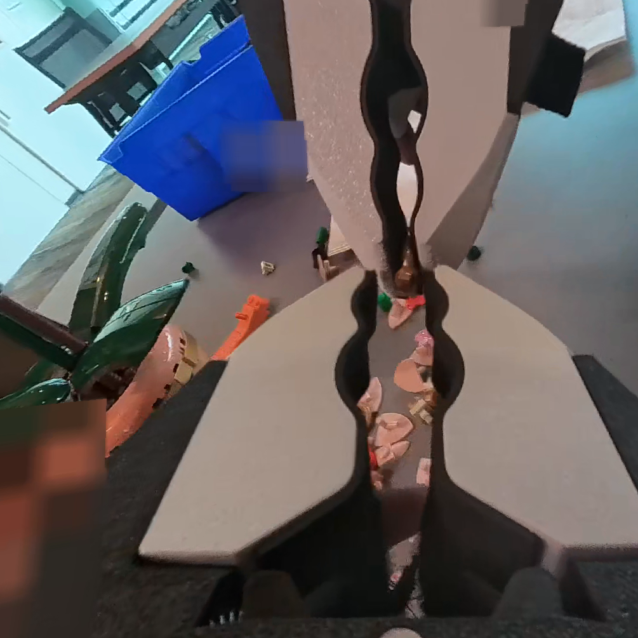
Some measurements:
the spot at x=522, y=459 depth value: 71 mm
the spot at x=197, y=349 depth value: 274 mm
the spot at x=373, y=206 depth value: 141 mm
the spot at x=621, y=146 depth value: 239 mm
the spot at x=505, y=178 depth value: 286 mm
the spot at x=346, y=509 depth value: 71 mm
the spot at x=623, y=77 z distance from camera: 271 mm
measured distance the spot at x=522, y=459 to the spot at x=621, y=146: 238 mm
